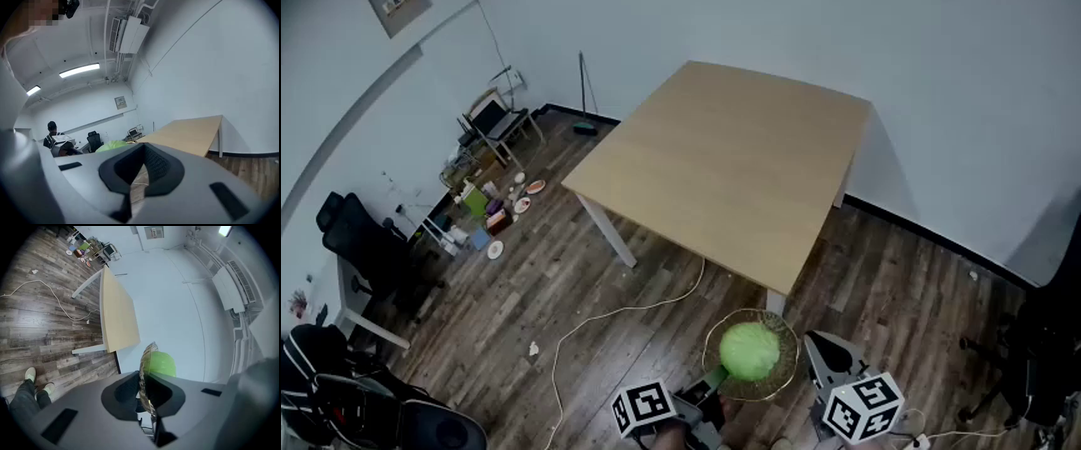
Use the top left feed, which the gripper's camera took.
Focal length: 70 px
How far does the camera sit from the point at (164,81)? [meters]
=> 1.4 m
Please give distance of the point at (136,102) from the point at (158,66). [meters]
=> 1.9 m
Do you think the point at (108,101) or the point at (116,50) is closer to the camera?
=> the point at (116,50)
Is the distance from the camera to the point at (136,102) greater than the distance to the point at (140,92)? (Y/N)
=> Y
